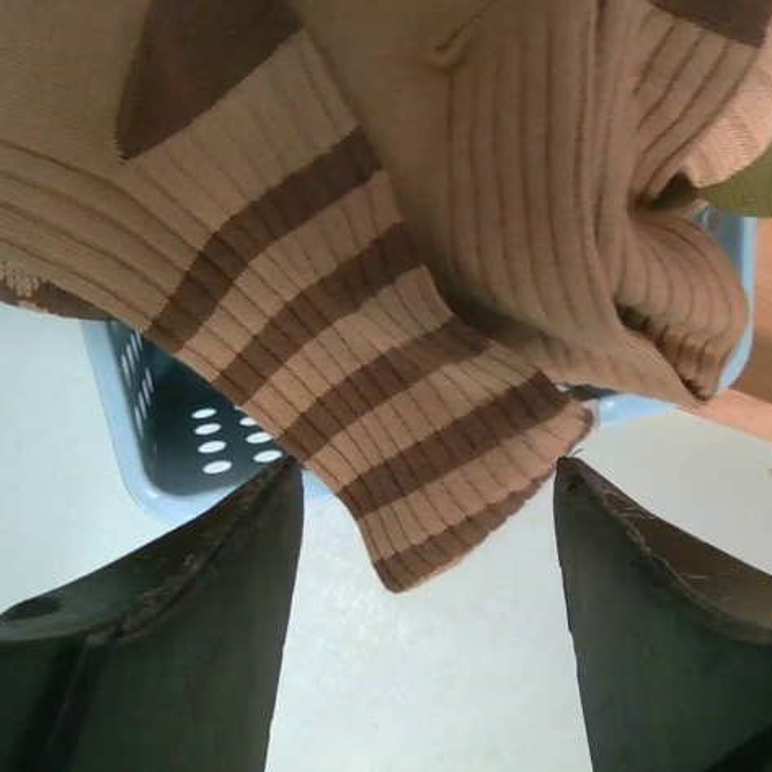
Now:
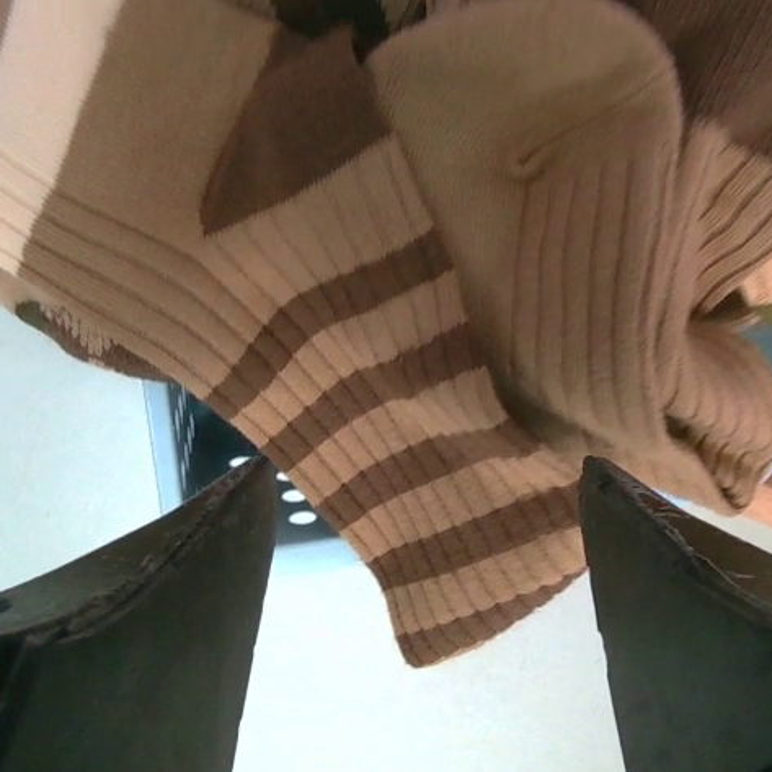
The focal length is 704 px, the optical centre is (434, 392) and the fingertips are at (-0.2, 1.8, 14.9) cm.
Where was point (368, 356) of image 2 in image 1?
[308, 273]
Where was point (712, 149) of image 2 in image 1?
[633, 9]
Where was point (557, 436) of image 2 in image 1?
[509, 335]
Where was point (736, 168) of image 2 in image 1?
[664, 36]
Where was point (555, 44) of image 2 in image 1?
out of view
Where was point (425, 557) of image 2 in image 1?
[392, 478]
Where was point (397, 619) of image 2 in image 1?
[372, 546]
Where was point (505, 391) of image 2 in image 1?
[449, 290]
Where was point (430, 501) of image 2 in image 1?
[390, 420]
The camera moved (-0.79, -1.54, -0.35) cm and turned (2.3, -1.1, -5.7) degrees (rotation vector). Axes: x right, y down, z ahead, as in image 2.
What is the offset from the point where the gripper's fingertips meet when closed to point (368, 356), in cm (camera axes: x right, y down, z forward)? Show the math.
Same point in image 1: (308, 273)
Lens distortion: small
Without the rotation = (308, 273) rotated by (-2.3, 1.1, 5.7) degrees = (334, 291)
Parallax in y = 291 - 356 = -65 px
Pixels from centre = 291 - 392 = -101 px
Depth = (focal length * move down - pixels from centre * move ahead) / parallax = (704 * (-1.54) - (-101) * (-0.35)) / (-65) = (-1084.16 - 35.35) / (-65) = -1119.51 / (-65) = 17.2 cm
Right of the camera = (x - centre x) * depth / focal length = (368 - 434) * 17.2 / 704 = -1.6 cm
Down from the camera = (y - centre y) * depth / focal length = (356 - 392) * 17.2 / 704 = -0.9 cm
Offset = (right, down, depth) - fingertips = (-1.6, -0.9, 17.2) - (-0.2, 1.8, 14.9) = (-1.4, -2.7, 2.3) cm
Would the fingertips close on that exact spot? no
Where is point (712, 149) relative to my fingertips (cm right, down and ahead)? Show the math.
Same point in image 1: (633, 9)
Lens distortion: small
Without the rotation = (633, 9) rotated by (-2.3, 1.1, 5.7) degrees = (679, 64)
Parallax in y = 64 - 149 = -85 px
Pixels from centre = 64 - 392 = -328 px
Depth = (focal length * move down - pixels from centre * move ahead) / parallax = (704 * (-1.54) - (-328) * (-0.35)) / (-85) = (-1084.16 - 114.8) / (-85) = -1198.96 / (-85) = 14.1 cm
Right of the camera = (x - centre x) * depth / focal length = (712 - 434) * 14.1 / 704 = 5.6 cm
Down from the camera = (y - centre y) * depth / focal length = (149 - 392) * 14.1 / 704 = -4.9 cm
Offset = (right, down, depth) - fingertips = (5.6, -4.9, 14.1) - (-0.2, 1.8, 14.9) = (5.8, -6.7, -0.8) cm
Would the fingertips close on that exact spot? no
